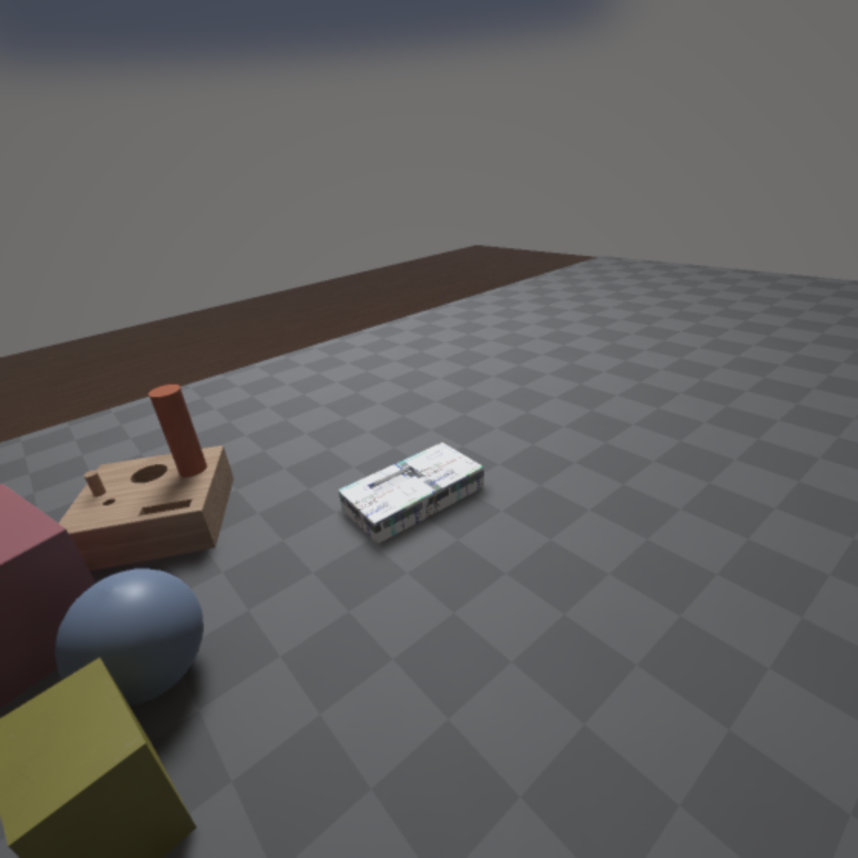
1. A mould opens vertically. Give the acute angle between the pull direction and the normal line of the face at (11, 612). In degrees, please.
approximately 90°
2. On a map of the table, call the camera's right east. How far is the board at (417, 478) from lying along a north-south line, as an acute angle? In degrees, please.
approximately 56°
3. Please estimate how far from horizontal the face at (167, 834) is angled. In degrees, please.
approximately 90°
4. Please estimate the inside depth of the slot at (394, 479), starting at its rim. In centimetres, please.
approximately 0.5 centimetres
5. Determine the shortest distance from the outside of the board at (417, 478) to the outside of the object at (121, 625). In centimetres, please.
approximately 11.8 centimetres
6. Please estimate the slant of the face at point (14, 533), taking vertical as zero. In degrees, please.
approximately 90°
